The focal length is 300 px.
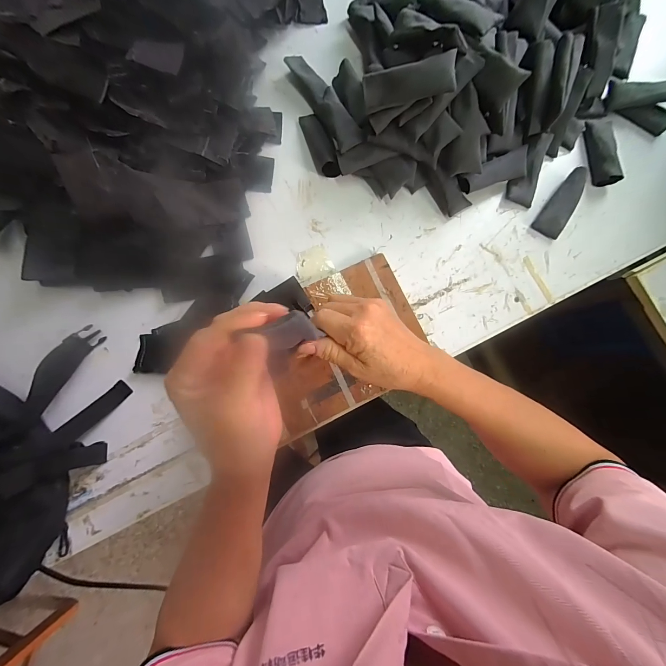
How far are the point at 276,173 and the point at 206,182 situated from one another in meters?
0.11

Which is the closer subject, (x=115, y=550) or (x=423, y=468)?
(x=423, y=468)

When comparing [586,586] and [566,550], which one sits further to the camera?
[566,550]

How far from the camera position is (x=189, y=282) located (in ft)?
1.41

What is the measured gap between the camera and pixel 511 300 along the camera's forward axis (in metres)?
0.45

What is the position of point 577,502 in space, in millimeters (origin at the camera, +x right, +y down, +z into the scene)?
(196, 136, 241)

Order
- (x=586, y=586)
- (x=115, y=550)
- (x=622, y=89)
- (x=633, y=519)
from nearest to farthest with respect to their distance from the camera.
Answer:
(x=586, y=586) < (x=633, y=519) < (x=622, y=89) < (x=115, y=550)

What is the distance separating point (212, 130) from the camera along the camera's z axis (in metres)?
0.39

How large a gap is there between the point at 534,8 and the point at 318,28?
0.32m

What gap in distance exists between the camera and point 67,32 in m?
0.32

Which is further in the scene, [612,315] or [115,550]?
[115,550]

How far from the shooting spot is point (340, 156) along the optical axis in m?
0.42

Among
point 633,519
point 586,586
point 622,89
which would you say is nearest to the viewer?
point 586,586

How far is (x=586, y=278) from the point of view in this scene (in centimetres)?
45.2

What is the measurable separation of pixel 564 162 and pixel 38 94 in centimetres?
70.4

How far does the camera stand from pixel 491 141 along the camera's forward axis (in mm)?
433

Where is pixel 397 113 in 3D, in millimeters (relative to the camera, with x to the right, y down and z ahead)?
(81, -274, 376)

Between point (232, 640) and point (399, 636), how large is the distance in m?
0.15

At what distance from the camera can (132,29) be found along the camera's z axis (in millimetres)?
336

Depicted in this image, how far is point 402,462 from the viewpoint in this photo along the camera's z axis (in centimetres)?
39.7

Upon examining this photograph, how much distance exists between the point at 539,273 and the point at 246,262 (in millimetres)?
436

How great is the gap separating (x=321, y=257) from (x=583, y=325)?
2.270 feet

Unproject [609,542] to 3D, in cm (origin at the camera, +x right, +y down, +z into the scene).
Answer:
(19.6, 14.9, 21.4)
